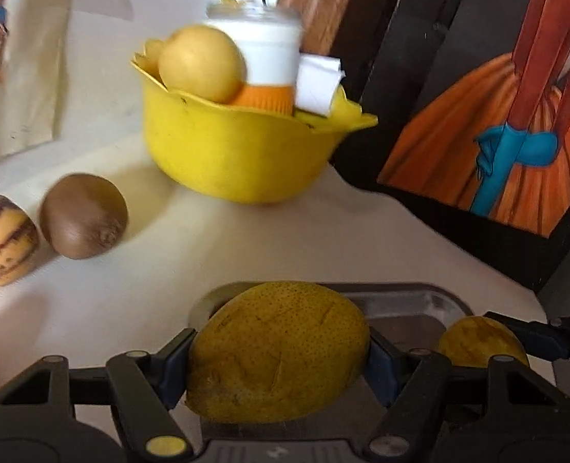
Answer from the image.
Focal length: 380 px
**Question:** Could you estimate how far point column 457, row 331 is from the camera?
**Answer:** approximately 17.5 centimeters

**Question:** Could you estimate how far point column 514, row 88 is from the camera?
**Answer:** approximately 61.1 centimeters

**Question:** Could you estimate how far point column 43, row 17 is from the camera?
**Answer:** approximately 19.7 centimeters

